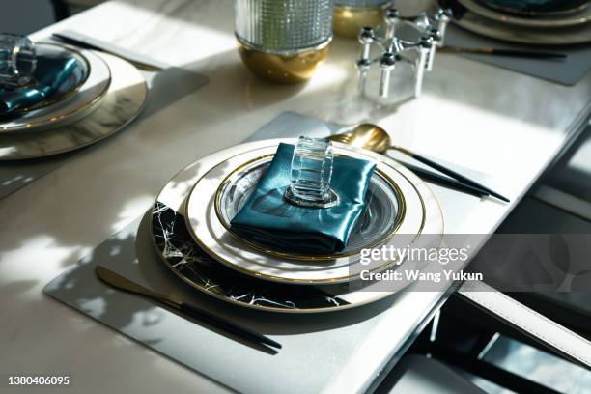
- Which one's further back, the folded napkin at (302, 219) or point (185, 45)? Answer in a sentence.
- Given the folded napkin at (302, 219) and point (185, 45), the farther one from the lens is point (185, 45).
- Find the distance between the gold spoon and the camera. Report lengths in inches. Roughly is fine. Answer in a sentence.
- The range from the camera to the gold spoon is 51 in.
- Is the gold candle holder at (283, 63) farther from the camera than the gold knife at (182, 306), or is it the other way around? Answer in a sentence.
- Given the gold candle holder at (283, 63) and the gold knife at (182, 306), the farther one from the lens is the gold candle holder.
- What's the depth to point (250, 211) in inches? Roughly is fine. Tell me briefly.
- Point (250, 211) lies at roughly 43 in from the camera.
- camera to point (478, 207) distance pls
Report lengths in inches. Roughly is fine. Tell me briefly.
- In camera coordinates, point (478, 207) has a depth of 47 in.
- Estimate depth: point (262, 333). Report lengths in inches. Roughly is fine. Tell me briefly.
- Point (262, 333) is at a depth of 41 in.
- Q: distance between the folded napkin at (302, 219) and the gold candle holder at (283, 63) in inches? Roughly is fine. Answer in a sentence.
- The distance of the folded napkin at (302, 219) from the gold candle holder at (283, 63) is about 15 in.
